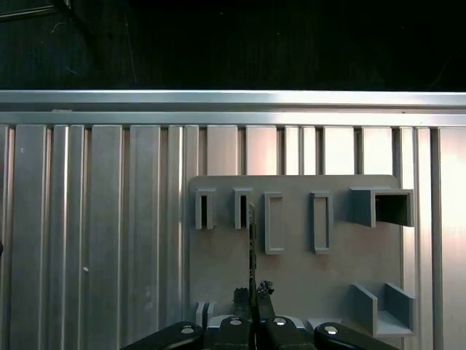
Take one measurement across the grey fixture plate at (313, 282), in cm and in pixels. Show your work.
True size ≈ 21.1 cm
Edges: (189, 248), (400, 247)
Apparent size = √((400 - 189)² + (248 - 247)²) = 211 px
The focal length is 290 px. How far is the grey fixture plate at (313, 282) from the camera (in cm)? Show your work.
Distance = focal length × true size / apparent size = 290 × 21.1 / 211 = 29.0 cm
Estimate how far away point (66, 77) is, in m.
1.102
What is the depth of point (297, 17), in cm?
109.6
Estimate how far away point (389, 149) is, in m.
0.294
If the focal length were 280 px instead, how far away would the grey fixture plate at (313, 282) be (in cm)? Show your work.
Distance = focal length × true size / apparent size = 280 × 21.1 / 211 = 28.0 cm
